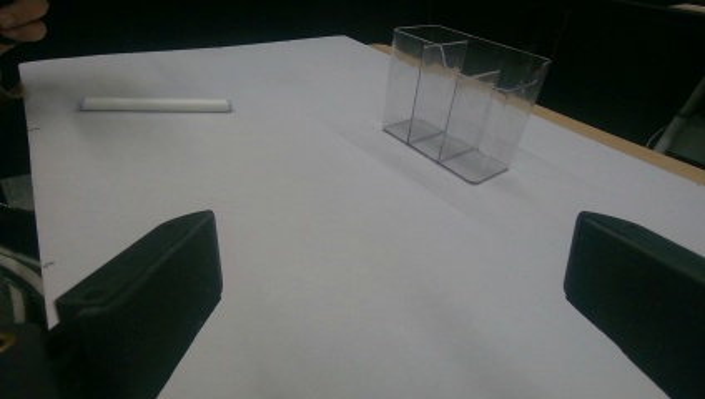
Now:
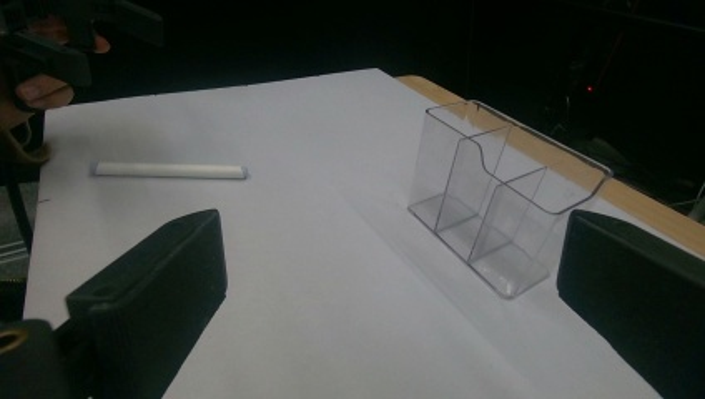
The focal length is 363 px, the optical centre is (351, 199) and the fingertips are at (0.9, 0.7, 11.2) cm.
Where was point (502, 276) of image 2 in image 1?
[469, 170]
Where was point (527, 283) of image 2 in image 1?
[491, 174]
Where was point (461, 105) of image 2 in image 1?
[424, 29]
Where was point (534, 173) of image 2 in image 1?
[491, 72]
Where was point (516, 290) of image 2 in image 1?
[481, 177]
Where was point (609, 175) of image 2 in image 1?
[550, 63]
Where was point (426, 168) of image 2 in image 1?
[396, 88]
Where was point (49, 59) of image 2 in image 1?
out of view
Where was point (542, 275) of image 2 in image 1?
[502, 168]
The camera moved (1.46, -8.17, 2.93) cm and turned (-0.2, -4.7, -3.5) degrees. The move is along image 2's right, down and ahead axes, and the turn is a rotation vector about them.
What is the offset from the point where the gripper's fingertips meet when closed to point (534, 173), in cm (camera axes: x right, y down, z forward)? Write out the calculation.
Match in image 1: (491, 72)
Lens distortion: small
Without the rotation = (491, 72) rotated by (0.2, 4.7, 3.5) degrees = (535, 76)
Parallax in y = 76 - 173 = -97 px
Pixels from centre = 76 - 199 = -123 px
Depth = (focal length * move down - pixels from centre * move ahead) / parallax = (363 * (-8.17) - (-123) * 2.93) / (-97) = (-2965.71 - (-360.39)) / (-97) = -2605.32 / (-97) = 26.9 cm
Right of the camera = (x - centre x) * depth / focal length = (534 - 351) * 26.9 / 363 = 13.6 cm
Down from the camera = (y - centre y) * depth / focal length = (173 - 199) * 26.9 / 363 = -1.9 cm
From the fingertips = (right, down, depth) - fingertips = (13.6, -1.9, 26.9) - (0.9, 0.7, 11.2) = (12.7, -2.6, 15.7) cm
Is that point where the fingertips would close? no
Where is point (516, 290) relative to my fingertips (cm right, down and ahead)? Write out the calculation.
Match in image 1: (481, 177)
Lens distortion: small
Without the rotation = (481, 177) rotated by (0.2, 4.7, 3.5) degrees = (517, 184)
Parallax in y = 184 - 290 = -106 px
Pixels from centre = 184 - 199 = -15 px
Depth = (focal length * move down - pixels from centre * move ahead) / parallax = (363 * (-8.17) - (-15) * 2.93) / (-106) = (-2965.71 - (-43.95)) / (-106) = -2921.76 / (-106) = 27.6 cm
Right of the camera = (x - centre x) * depth / focal length = (516 - 351) * 27.6 / 363 = 12.5 cm
Down from the camera = (y - centre y) * depth / focal length = (290 - 199) * 27.6 / 363 = 6.9 cm
From the fingertips = (right, down, depth) - fingertips = (12.5, 6.9, 27.6) - (0.9, 0.7, 11.2) = (11.6, 6.2, 16.4) cm
Is that point where the fingertips would close? no
